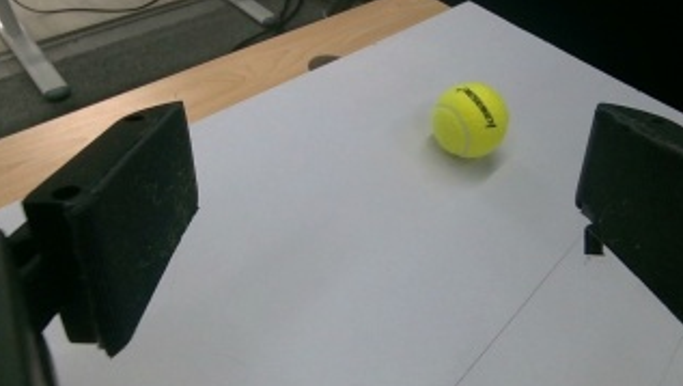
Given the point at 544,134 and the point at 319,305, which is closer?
the point at 319,305

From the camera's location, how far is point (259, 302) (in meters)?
0.308

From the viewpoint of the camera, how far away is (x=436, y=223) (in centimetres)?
37.0

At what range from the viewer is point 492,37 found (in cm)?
58.6

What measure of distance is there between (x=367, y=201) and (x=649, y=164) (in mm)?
300

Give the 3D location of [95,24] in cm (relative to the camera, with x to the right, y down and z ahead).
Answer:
(-90.7, -62.3, 171.9)

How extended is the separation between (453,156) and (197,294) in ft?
0.816

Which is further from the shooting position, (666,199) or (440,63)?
(440,63)

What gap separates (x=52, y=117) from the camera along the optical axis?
4.498 ft

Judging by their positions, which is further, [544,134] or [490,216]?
[544,134]

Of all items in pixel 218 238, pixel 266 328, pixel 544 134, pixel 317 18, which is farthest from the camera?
pixel 317 18

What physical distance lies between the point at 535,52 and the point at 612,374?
407 millimetres

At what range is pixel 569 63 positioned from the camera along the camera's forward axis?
1.864 feet

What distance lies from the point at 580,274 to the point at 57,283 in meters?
0.363

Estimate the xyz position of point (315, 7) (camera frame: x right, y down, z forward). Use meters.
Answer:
(-0.109, -0.793, 1.961)

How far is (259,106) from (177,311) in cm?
21.2

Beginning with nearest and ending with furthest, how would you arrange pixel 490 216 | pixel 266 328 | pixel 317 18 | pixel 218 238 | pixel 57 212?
1. pixel 57 212
2. pixel 266 328
3. pixel 218 238
4. pixel 490 216
5. pixel 317 18

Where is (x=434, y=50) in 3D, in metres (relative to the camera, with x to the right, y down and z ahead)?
(0.111, -0.170, 0.546)

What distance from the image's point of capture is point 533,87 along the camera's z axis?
519 mm

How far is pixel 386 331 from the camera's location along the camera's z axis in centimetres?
30.5

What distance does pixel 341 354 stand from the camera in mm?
292

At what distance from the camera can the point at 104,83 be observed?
4.921 ft

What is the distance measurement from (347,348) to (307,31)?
1.372ft
